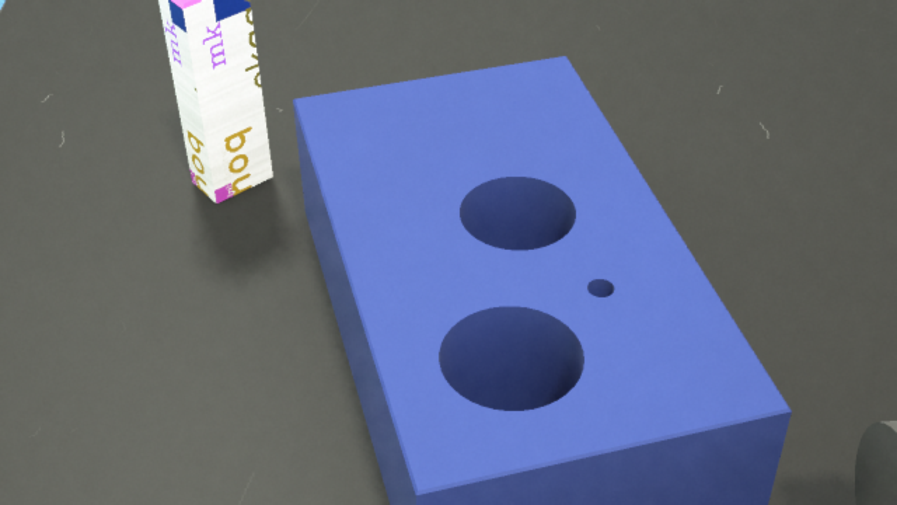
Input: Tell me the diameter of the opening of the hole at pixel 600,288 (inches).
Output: About 0.2 inches.
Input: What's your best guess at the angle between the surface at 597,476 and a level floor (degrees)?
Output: About 90°.
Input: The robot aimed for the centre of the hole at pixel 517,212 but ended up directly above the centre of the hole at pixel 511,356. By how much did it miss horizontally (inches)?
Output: About 1.7 inches.
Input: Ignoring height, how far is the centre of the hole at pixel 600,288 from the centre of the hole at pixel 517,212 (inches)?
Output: About 1.1 inches.
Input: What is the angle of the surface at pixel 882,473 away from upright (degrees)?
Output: About 0°.
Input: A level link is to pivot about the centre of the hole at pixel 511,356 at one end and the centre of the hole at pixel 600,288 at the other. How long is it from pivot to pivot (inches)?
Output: About 1.0 inches.
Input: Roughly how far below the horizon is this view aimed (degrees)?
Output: About 41°.
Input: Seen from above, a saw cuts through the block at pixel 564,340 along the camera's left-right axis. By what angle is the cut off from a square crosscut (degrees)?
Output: About 15°.
